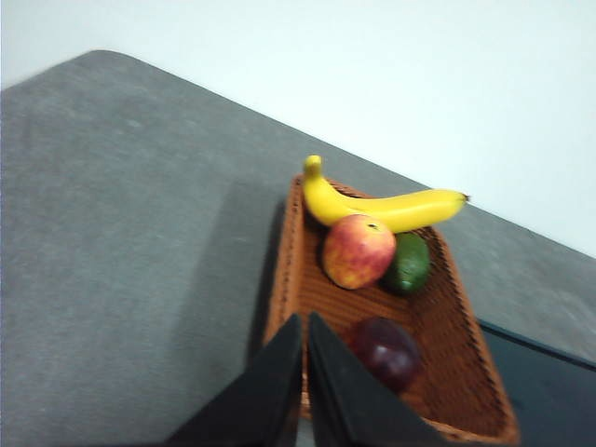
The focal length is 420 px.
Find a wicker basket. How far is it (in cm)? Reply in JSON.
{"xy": [458, 395], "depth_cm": 34.8}
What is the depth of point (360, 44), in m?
0.675
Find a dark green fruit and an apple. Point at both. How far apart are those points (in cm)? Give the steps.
Dark green fruit: pixel (406, 275), depth ≈ 43.1 cm
Apple: pixel (358, 246), depth ≈ 39.8 cm
Difference across the image ≈ 6.1 cm
Depth difference = 43.1 − 39.8 = 3.3 cm
Total distance = √(difference across the image² + depth difference²) = √(6.1² + 3.3²) = 6.9 cm
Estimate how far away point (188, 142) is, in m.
0.559
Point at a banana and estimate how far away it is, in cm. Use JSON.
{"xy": [423, 209], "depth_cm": 46.8}
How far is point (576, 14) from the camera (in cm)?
63.6
